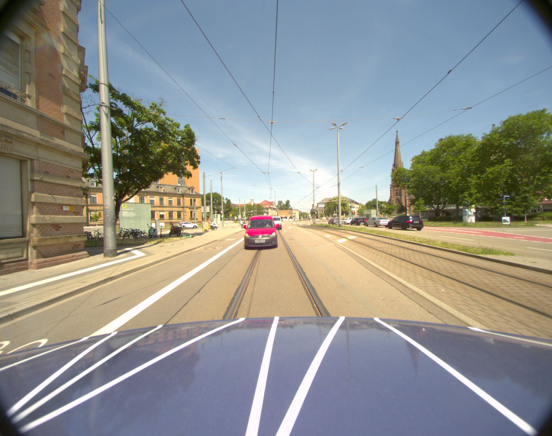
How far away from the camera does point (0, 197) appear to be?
541 cm

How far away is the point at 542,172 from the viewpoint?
30.8 m

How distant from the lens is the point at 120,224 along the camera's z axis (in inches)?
2106

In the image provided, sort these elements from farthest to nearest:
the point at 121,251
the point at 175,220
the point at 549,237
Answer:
the point at 175,220
the point at 549,237
the point at 121,251

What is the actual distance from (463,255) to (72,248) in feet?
48.2

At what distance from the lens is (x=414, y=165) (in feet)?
185

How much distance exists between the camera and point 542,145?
101ft

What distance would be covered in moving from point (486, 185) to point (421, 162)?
21.4 meters

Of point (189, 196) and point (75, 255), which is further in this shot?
point (189, 196)

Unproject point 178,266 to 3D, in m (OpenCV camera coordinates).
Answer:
(-3.72, 1.76, 7.32)

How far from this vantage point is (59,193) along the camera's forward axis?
668 cm

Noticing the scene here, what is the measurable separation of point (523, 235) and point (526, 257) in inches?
519

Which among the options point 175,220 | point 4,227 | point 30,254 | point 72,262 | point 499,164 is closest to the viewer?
point 4,227

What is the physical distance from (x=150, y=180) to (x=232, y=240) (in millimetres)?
9029

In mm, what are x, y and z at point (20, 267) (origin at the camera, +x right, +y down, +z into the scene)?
(-7493, 1383, 5651)

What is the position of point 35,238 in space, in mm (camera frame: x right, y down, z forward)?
(-7446, 576, 5979)

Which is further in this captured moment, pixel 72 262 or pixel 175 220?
pixel 175 220

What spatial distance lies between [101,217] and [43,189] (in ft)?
5.66

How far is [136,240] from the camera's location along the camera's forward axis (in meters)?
16.4

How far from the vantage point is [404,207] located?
198ft

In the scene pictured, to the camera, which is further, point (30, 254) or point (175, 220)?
point (175, 220)

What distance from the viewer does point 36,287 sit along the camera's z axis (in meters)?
4.87

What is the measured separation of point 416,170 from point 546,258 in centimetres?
5061
